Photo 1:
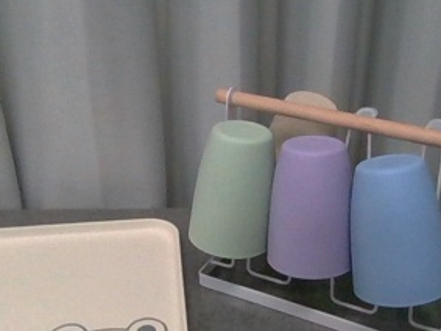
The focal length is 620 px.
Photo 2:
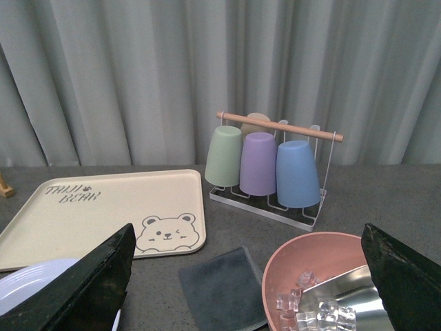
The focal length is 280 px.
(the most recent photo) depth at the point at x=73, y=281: 2.8 inches.
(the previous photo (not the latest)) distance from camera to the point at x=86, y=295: 23.4 inches.
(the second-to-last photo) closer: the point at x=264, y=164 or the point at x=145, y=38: The point at x=264, y=164.
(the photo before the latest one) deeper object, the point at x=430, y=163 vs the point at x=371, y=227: The point at x=430, y=163.
